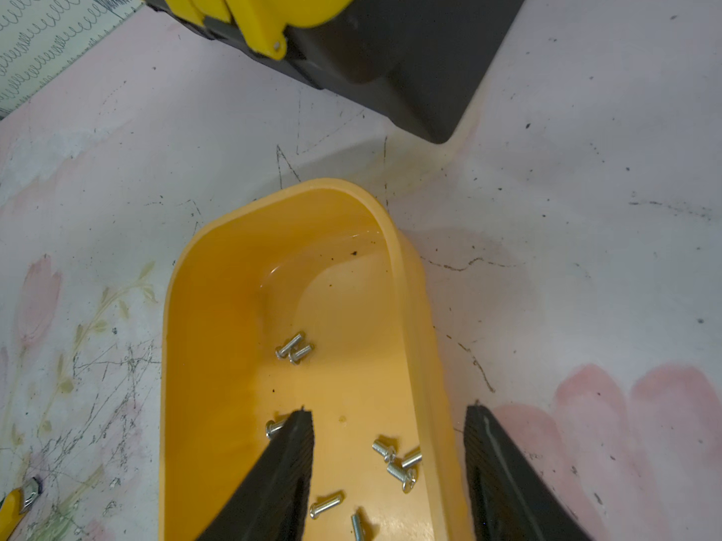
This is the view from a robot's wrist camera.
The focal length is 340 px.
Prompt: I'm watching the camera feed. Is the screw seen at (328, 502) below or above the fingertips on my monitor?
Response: The screw seen at (328, 502) appears below the fingertips in the 2D image.

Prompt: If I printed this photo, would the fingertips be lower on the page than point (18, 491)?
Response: No.

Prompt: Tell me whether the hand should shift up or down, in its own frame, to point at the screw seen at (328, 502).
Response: It's down in the gripper's frame.

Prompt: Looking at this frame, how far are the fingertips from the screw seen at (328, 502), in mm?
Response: The gap is 154 millimetres.

